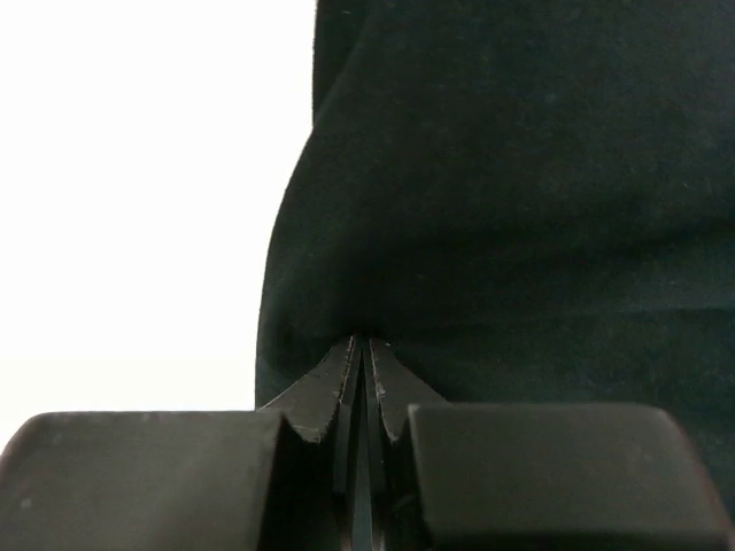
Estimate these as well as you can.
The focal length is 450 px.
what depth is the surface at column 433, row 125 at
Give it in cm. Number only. 11.7
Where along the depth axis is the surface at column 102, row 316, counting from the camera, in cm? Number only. 15.1
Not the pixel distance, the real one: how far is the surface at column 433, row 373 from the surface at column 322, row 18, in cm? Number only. 10.8
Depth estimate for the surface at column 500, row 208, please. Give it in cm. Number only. 12.5
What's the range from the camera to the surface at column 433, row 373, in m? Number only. 0.148
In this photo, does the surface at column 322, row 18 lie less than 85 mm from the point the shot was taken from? No
